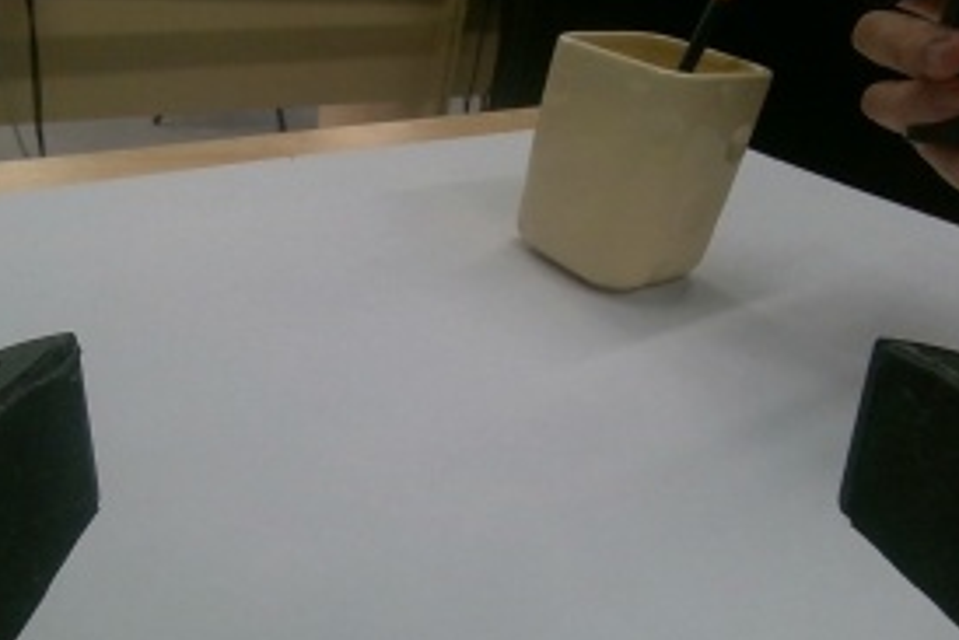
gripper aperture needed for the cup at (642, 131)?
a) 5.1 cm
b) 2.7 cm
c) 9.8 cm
c)
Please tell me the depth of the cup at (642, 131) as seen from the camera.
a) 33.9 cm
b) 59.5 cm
a)
